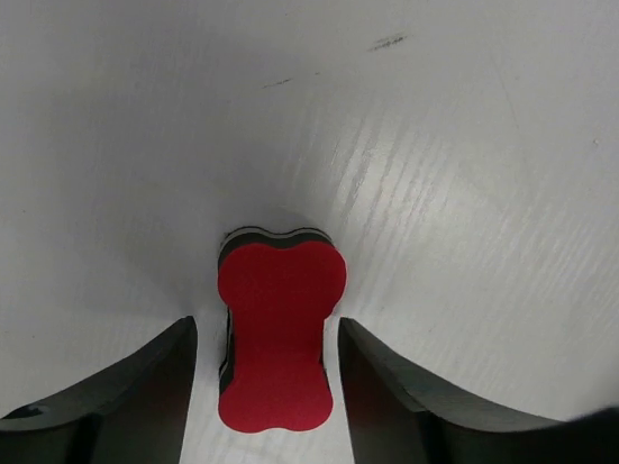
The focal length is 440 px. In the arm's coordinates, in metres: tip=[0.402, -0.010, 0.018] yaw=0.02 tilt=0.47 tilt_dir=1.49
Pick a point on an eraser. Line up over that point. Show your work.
Eraser: pixel (279, 337)
Spot straight below the gripper: (266, 326)
Offset right in the picture ≈ 0.003 m
Offset up in the picture ≈ 0.001 m
Picture right, in the arm's axes = (cos(yaw), sin(yaw)) = (cos(0.02), sin(0.02)) = (1.000, 0.020)
Picture up, in the arm's axes = (-sin(yaw), cos(yaw)) = (-0.020, 1.000)
Move = offset right · picture right + offset up · picture up = 0.003 · (1.000, 0.020) + 0.001 · (-0.020, 1.000) = (0.003, 0.001) m
Target = tip + move = (0.402, -0.010) + (0.003, 0.001) = (0.405, -0.009) m
Distance to move = √(0.003² + 0.001²) = 0.003 m
Lined up to begin with (within 0.02 m)? 0.003 < 0.02, so yes
